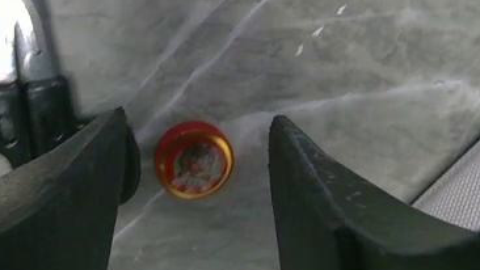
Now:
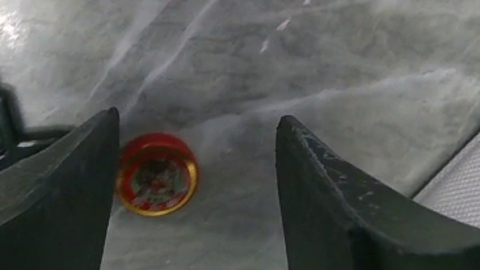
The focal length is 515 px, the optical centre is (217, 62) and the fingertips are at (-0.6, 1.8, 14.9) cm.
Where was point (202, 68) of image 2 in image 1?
[243, 67]
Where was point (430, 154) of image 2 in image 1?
[436, 157]
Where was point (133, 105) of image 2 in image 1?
[178, 97]
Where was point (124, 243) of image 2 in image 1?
[158, 227]
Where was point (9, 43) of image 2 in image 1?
[74, 34]
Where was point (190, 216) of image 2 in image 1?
[220, 204]
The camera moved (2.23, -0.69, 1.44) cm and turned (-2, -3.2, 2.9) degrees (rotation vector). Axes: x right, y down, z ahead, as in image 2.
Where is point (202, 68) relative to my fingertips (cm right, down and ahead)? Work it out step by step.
In image 1: (243, 67)
Lens distortion: small
Corrected for the turn = (243, 67) rotated by (2, 3.2, -2.9) degrees = (272, 47)
Shift in x = 272 - 202 = 70 px
Pixels from centre = 272 - 217 = 55 px
Depth = (focal length × move right - pixels from centre × move ahead) / shift = (515 × 2.23 - 55 × 1.44) / 70 = (1148.45 - 79.2) / 70 = 1069.25 / 70 = 15.3 cm
Right of the camera = (x - centre x) × depth / focal length = (202 - 217) × 15.3 / 515 = -0.4 cm
Down from the camera = (y - centre y) × depth / focal length = (68 - 62) × 15.3 / 515 = 0.2 cm
From the fingertips = (right, down, depth) - fingertips = (-0.4, 0.2, 15.3) - (-0.6, 1.8, 14.9) = (0.2, -1.6, 0.4) cm
Between the fingers? maybe
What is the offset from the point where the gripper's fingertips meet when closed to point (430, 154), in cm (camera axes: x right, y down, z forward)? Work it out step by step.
In image 1: (436, 157)
Lens distortion: small
Corrected for the turn = (436, 157) rotated by (2, 3.2, -2.9) degrees = (474, 129)
Shift in x = 474 - 430 = 44 px
Pixels from centre = 474 - 217 = 257 px
Depth = (focal length × move right - pixels from centre × move ahead) / shift = (515 × 2.23 - 257 × 1.44) / 44 = (1148.45 - 370.08) / 44 = 778.37 / 44 = 17.7 cm
Right of the camera = (x - centre x) × depth / focal length = (430 - 217) × 17.7 / 515 = 7.3 cm
Down from the camera = (y - centre y) × depth / focal length = (154 - 62) × 17.7 / 515 = 3.2 cm
From the fingertips = (right, down, depth) - fingertips = (7.3, 3.2, 17.7) - (-0.6, 1.8, 14.9) = (7.9, 1.4, 2.8) cm
Between the fingers? no
